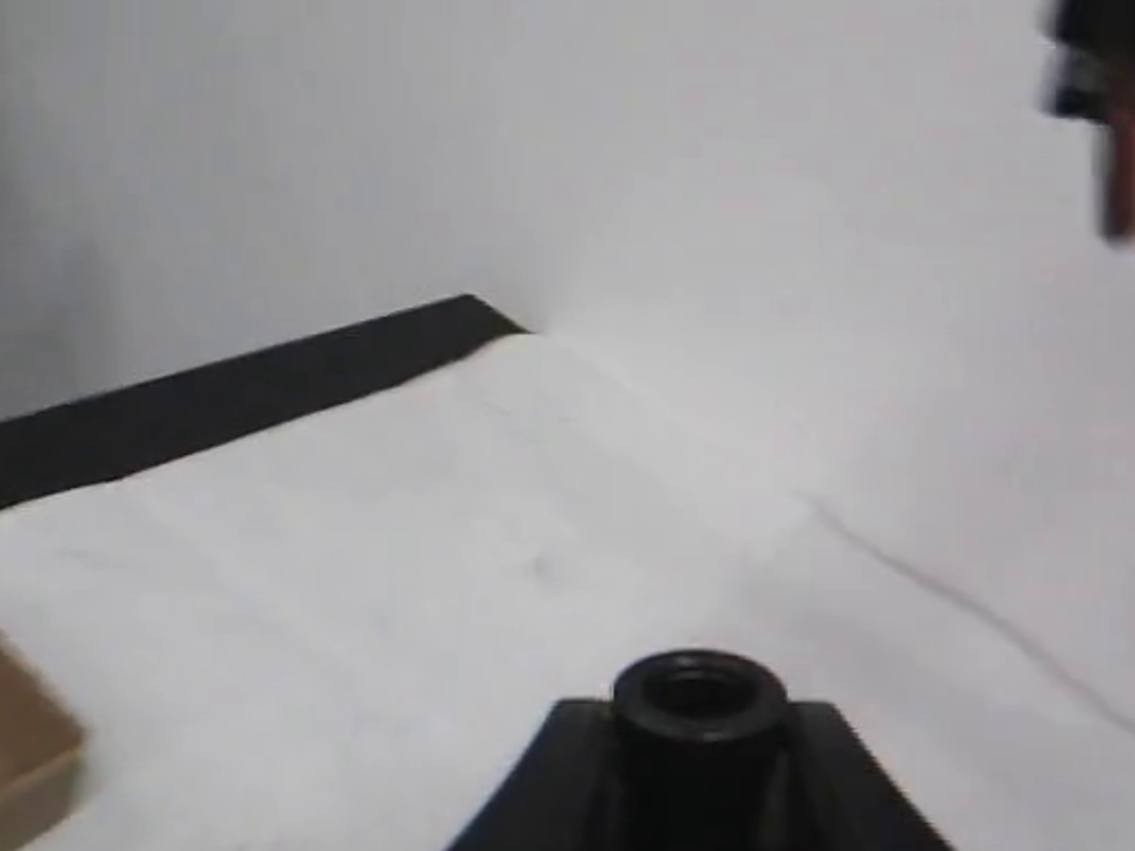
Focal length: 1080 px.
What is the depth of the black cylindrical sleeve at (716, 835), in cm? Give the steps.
True span ≈ 1.6 cm
Opposite edges: (613, 837), (785, 835)
Apparent span = √((785 − 613)² + (837 − 835)²) = 172 px
Distance = focal length × true span ÷ apparent span = 1080 × 1.6 ÷ 172 = 10.0 cm
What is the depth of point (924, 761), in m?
0.692
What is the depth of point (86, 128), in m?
0.951
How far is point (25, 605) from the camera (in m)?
0.545
